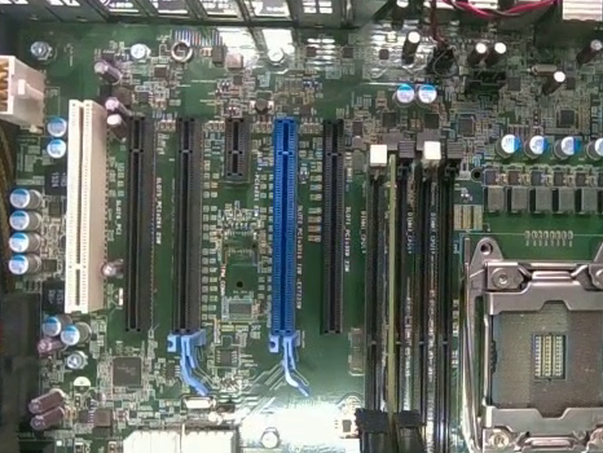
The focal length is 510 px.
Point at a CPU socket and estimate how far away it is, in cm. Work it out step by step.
Position in the image: (549, 351)
Edges: (553, 263), (553, 452)
Apparent size = 452 - 263 = 189 px
Real size: about 8.2 cm
Depth = focal length * real size / apparent size = 510 * 8.2 / 189 = 22.1 cm
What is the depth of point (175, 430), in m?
0.214
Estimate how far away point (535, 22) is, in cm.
21.6
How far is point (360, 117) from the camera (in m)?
0.221
